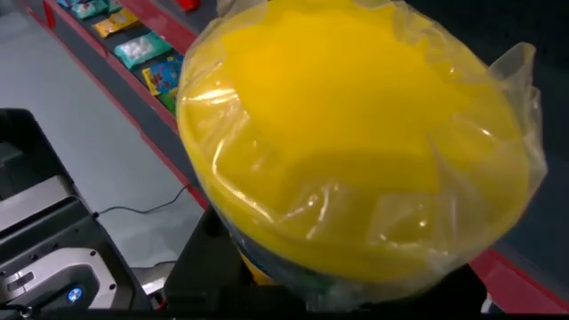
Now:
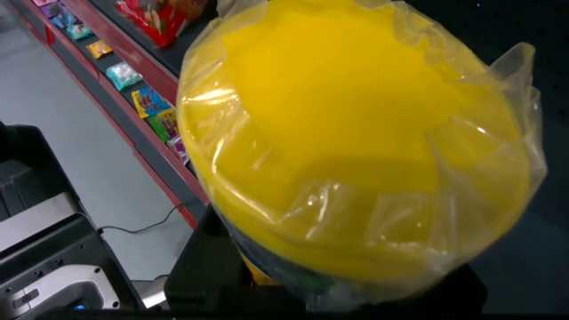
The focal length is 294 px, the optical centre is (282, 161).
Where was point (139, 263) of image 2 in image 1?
[147, 244]
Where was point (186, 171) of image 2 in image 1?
hidden
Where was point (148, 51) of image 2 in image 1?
[173, 12]
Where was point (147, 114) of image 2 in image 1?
[158, 91]
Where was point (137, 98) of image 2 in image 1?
[148, 75]
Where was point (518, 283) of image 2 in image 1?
[550, 214]
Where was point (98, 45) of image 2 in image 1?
[105, 24]
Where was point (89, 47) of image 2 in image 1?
[95, 26]
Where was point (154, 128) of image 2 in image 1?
[166, 105]
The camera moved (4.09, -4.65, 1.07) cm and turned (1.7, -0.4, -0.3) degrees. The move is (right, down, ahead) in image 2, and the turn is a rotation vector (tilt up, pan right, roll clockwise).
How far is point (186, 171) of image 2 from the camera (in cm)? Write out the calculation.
In image 1: hidden, so can't triangulate
Estimated depth ≈ 81.7 cm
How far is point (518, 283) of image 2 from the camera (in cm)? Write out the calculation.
In image 1: (550, 214)
Lens distortion: small
With the camera's turn undone = (550, 214) rotated by (-1.7, 0.4, 0.3) degrees = (555, 225)
Shift in y = 225 - 283 = -58 px
Pixels from centre = 225 - 161 = 64 px
Depth = (focal length × move down - pixels from centre × move ahead) / shift = (294 × (-4.65) - 64 × 1.07) / (-58) = (-1367.1 - 68.48) / (-58) = -1435.58 / (-58) = 24.8 cm
